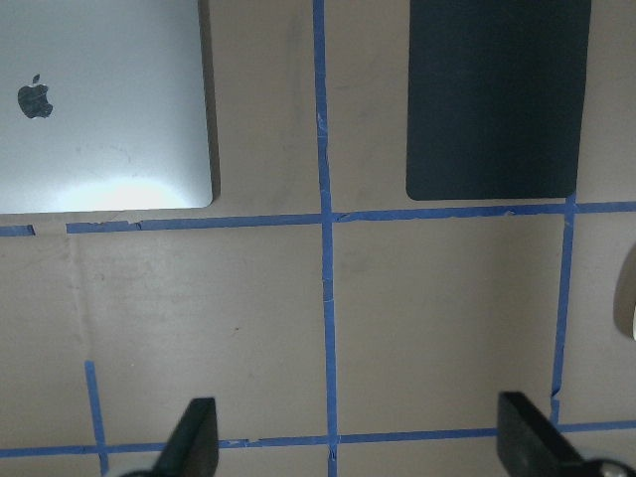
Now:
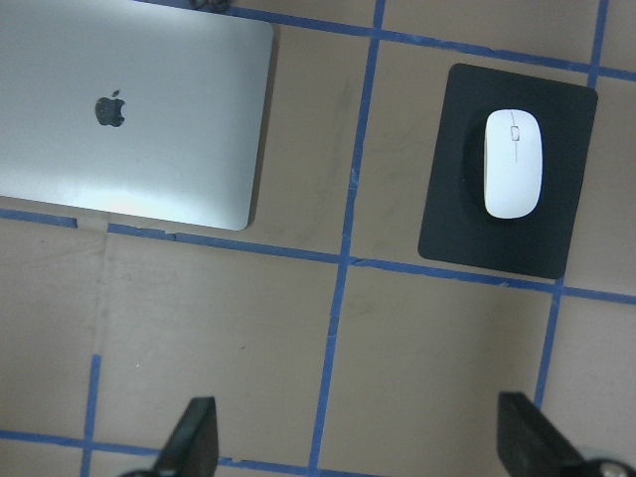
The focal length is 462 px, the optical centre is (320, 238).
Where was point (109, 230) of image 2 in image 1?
[69, 230]
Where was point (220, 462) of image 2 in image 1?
[236, 446]
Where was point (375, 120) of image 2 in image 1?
[333, 53]
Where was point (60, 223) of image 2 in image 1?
[15, 233]
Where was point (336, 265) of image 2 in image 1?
[319, 225]
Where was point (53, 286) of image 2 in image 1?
[25, 300]
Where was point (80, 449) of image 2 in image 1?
[96, 455]
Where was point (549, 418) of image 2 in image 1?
[576, 347]
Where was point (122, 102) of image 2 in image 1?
[46, 88]
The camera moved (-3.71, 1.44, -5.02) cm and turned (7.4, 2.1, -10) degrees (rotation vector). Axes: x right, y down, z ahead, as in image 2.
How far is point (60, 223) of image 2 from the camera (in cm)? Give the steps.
Same point in image 1: (15, 233)
Lens distortion: small
With the camera's turn undone = (15, 233) rotated by (-7.4, -2.1, 10) degrees = (-9, 237)
Shift in x = -9 - 60 = -69 px
Pixels from centre = -9 - 320 = -329 px
Depth = (focal length * move right - pixels from centre * move ahead) / shift = (462 * (-3.71) - (-329) * (-5.02)) / (-69) = (-1714.02 - 1651.58) / (-69) = -3365.6 / (-69) = 48.8 cm
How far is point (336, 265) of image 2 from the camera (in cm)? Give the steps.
Same point in image 1: (319, 225)
Lens distortion: small
With the camera's turn undone = (319, 225) rotated by (-7.4, -2.1, 10) degrees = (299, 283)
Shift in x = 299 - 336 = -37 px
Pixels from centre = 299 - 320 = -21 px
Depth = (focal length * move right - pixels from centre * move ahead) / shift = (462 * (-3.71) - (-21) * (-5.02)) / (-37) = (-1714.02 - 105.42) / (-37) = -1819.44 / (-37) = 49.2 cm
